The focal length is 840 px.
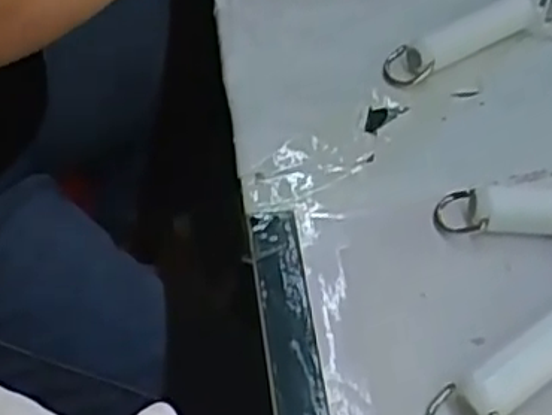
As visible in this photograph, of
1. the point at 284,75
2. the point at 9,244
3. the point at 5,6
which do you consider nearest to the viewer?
the point at 5,6

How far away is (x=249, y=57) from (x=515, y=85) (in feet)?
0.559

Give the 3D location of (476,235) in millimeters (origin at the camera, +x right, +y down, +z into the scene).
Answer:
(107, 14, 454)

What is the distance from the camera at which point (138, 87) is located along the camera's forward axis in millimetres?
813

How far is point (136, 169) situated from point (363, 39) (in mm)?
424

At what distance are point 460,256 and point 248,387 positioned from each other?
1.636ft

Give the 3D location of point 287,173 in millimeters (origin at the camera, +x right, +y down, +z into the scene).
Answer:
(6, -19, 486)

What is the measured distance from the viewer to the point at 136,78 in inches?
31.37

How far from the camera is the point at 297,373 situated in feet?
1.323

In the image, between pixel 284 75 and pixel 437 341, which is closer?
pixel 437 341

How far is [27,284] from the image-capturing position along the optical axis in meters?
0.649

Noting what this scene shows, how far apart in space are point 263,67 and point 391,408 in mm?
237

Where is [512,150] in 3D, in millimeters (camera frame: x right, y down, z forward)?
(140, -34, 503)

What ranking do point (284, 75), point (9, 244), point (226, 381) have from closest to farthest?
1. point (284, 75)
2. point (9, 244)
3. point (226, 381)

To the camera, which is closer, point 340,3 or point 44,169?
point 340,3

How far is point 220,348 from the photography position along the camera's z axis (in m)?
0.929

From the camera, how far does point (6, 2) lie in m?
0.364

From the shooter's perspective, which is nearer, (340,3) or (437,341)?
(437,341)

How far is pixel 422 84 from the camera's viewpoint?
54.1cm

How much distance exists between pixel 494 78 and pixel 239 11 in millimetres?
177

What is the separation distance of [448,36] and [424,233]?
0.162m

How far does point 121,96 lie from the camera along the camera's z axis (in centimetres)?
82.0

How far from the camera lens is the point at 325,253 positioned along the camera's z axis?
1.456 ft
